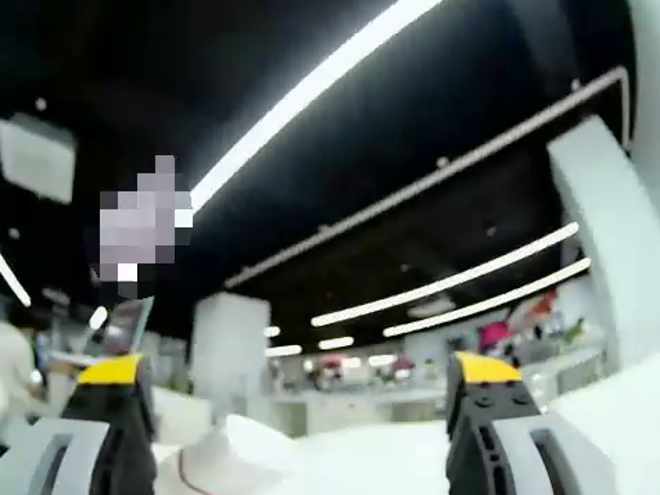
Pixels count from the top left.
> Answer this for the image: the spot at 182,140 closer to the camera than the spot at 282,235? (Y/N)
Y
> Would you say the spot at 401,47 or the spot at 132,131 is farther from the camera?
The spot at 132,131
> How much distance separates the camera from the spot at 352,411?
2.5 meters
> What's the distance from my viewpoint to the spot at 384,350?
5.4 meters
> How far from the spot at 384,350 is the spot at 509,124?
4.5 meters
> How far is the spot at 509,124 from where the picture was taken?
2.2 meters
